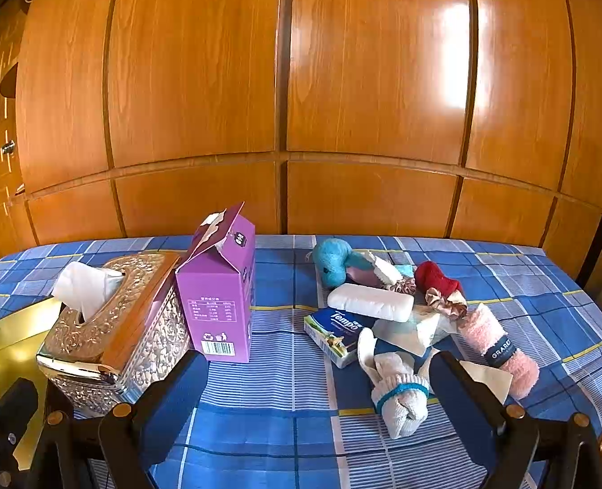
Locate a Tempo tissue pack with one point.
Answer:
(335, 332)

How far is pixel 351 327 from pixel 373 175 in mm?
343

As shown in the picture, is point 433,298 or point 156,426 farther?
point 433,298

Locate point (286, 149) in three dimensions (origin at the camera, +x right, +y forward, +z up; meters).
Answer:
(-0.030, 0.507, 0.182)

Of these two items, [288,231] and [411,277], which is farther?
[288,231]

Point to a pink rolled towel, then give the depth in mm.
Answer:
[498,350], 233 mm

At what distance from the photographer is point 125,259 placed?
0.864 ft

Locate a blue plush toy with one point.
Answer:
(333, 261)

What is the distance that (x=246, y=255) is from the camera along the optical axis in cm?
25.8

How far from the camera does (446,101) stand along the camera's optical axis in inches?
17.84

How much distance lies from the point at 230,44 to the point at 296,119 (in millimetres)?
201

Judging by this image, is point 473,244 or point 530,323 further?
point 473,244

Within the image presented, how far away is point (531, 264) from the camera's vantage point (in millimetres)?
478

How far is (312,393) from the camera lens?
0.800 ft

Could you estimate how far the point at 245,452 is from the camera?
18.2 cm

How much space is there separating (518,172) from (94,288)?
819mm

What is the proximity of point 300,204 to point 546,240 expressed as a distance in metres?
0.76

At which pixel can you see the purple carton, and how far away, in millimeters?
(219, 299), 234 millimeters

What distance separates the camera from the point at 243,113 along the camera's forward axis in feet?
1.53

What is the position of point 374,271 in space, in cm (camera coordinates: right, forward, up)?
(9.9, 36.0, -3.5)

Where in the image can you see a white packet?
[371, 302]

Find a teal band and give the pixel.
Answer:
[406,387]

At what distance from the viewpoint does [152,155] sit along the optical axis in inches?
19.30
